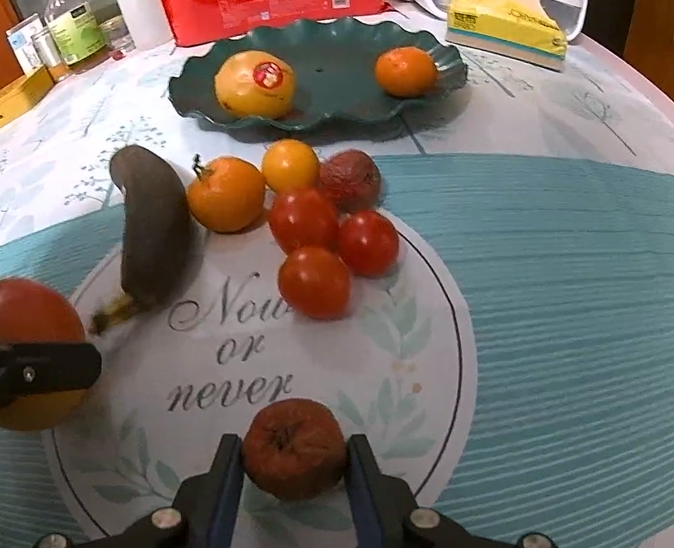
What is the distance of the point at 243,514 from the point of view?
11.4 cm

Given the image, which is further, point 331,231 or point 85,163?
point 85,163

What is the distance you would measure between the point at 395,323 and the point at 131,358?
0.12 metres

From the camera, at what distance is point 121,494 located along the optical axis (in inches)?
4.57

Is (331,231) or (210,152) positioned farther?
(210,152)

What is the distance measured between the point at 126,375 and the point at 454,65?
320 millimetres

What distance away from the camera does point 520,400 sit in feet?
0.45

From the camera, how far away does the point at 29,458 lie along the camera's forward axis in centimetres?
12.2

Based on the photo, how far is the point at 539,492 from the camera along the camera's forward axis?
0.11m

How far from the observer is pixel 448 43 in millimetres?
373

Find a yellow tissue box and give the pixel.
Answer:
[506, 26]

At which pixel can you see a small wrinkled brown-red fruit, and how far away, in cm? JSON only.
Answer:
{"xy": [296, 447], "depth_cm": 9.5}

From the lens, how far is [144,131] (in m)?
0.28

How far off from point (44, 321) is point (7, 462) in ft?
0.28

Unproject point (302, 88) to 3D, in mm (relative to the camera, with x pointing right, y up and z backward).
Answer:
(-24, 151, -284)

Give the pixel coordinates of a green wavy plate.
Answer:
(329, 114)

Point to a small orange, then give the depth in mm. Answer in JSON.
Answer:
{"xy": [405, 68], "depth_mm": 246}

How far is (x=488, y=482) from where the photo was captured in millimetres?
118

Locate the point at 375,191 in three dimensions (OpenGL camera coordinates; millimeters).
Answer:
(20, 42, -192)

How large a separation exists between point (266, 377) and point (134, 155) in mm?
163

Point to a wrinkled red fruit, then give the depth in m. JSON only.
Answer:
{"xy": [351, 178], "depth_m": 0.181}

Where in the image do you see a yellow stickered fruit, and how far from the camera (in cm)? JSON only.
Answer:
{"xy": [253, 84], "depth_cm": 22.4}
